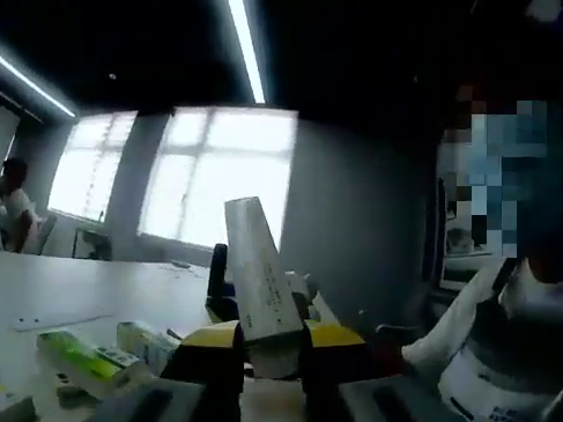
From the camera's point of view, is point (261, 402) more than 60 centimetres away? No
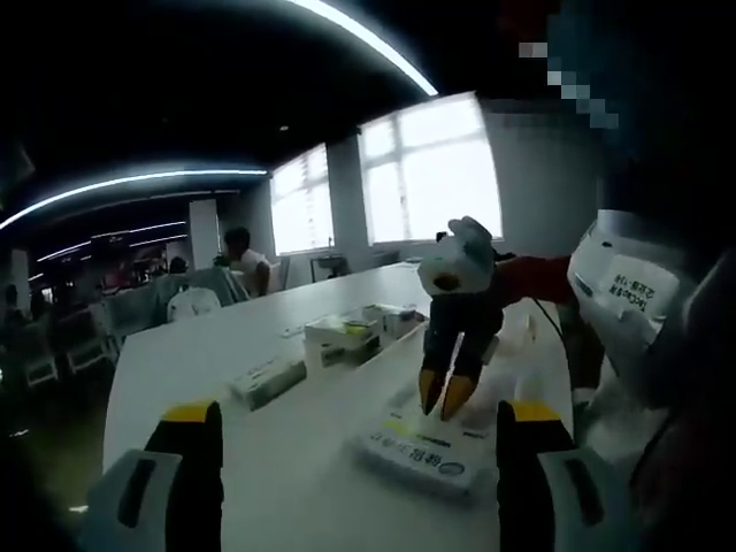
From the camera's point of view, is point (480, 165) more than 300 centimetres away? No
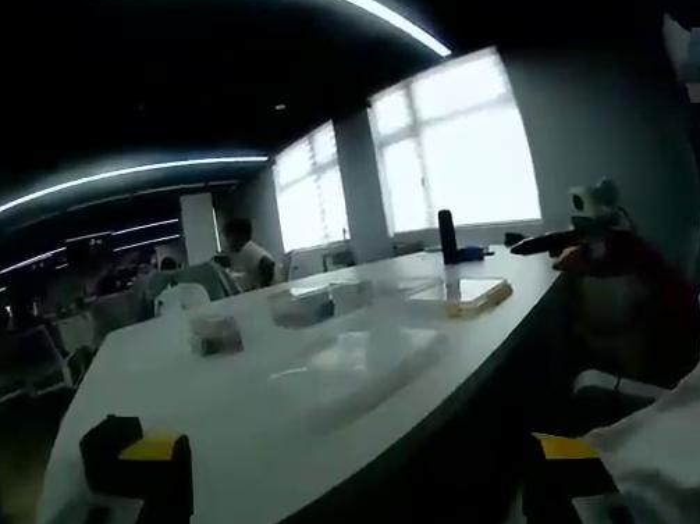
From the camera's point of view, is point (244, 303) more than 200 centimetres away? No
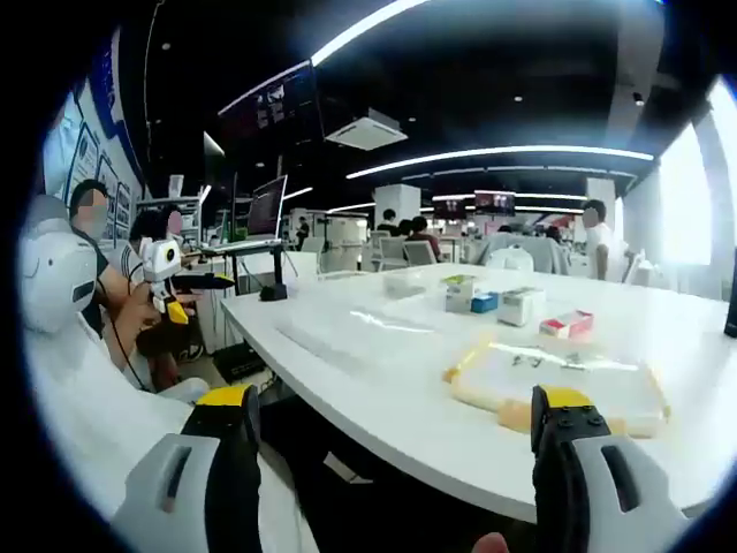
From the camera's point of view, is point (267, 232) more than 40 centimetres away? Yes
